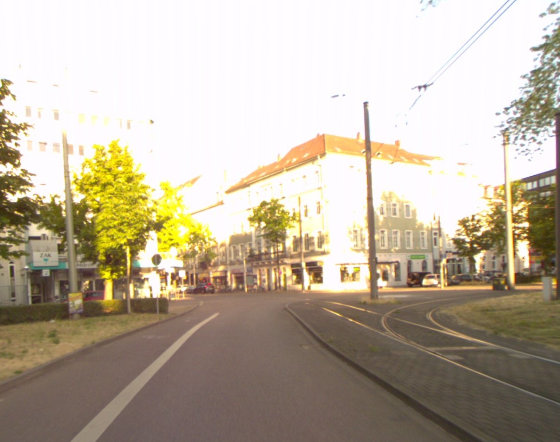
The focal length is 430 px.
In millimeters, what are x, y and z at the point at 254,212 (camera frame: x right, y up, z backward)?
(-3708, 927, -56694)

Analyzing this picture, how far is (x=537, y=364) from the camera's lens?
8.27 m

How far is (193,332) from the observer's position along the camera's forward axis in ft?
45.1

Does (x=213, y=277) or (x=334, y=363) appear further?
(x=213, y=277)

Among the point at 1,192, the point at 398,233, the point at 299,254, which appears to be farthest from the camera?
the point at 398,233

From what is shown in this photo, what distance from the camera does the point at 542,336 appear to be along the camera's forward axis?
10.4 meters

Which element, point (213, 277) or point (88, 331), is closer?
point (88, 331)

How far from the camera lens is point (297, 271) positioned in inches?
2387

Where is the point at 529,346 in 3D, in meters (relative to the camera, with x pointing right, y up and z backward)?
(5.07, -2.70, -9.99)

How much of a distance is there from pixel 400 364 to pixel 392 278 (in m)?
56.0

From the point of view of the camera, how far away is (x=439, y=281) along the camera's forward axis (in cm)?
5214

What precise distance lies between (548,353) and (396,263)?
181 ft

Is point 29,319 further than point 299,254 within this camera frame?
No

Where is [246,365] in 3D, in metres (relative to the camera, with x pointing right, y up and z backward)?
(-0.69, -2.95, -8.52)

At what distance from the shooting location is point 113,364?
8312 millimetres

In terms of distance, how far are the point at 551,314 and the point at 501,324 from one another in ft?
3.78

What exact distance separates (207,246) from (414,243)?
102ft

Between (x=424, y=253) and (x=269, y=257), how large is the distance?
22.1m

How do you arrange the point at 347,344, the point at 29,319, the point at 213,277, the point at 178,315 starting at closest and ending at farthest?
the point at 347,344
the point at 29,319
the point at 178,315
the point at 213,277

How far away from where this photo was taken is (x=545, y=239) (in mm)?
46432

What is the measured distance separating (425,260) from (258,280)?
78.9ft

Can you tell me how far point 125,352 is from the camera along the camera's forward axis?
9.75m

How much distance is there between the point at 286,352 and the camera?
1007 centimetres
